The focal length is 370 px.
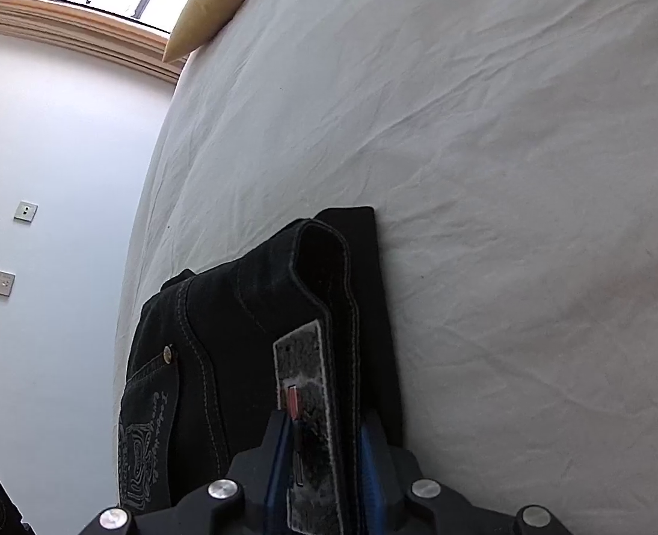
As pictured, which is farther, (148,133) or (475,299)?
(148,133)

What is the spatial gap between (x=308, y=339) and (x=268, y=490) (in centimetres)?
6.3

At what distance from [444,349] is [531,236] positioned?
48 millimetres

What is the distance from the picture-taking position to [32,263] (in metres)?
1.081

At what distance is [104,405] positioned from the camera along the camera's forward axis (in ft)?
3.442

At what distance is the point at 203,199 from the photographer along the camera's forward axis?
1.215ft

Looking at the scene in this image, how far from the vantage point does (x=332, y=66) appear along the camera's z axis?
9.68 inches

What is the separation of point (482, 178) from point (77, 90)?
232.1 centimetres

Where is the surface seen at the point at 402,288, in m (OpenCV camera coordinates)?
(0.028, 0.008, 0.141)

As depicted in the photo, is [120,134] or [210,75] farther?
[120,134]

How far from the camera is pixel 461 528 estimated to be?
58mm

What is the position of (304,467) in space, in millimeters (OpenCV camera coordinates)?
(-8, 68, 114)

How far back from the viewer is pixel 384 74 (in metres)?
0.194

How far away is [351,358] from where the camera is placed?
0.123 meters

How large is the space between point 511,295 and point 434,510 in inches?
2.74

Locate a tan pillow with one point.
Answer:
(219, 3)

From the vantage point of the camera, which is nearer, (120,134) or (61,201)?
(61,201)

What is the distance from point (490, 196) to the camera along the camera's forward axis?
0.123 m
